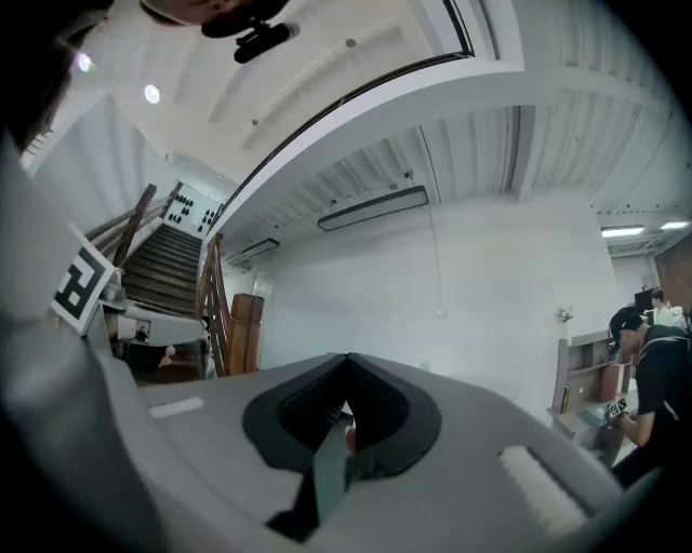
| the spot at column 237, row 205 distance from lens | 5.8 feet |
| closer: the spot at column 356, row 176 or the spot at column 322, row 149 | The spot at column 322, row 149 |
| Euclidean the spot at column 482, row 250–the spot at column 356, row 176 | 4.8 feet |
| closer one (the spot at column 294, row 208, the spot at column 338, row 146) | The spot at column 338, row 146 |
| distance camera to the spot at column 394, row 207 | 4.6 feet |
| the spot at column 482, row 250 camera depth | 4.3 feet |
| Distance (the spot at column 394, row 207, the spot at column 322, row 149) | 2.6 feet |
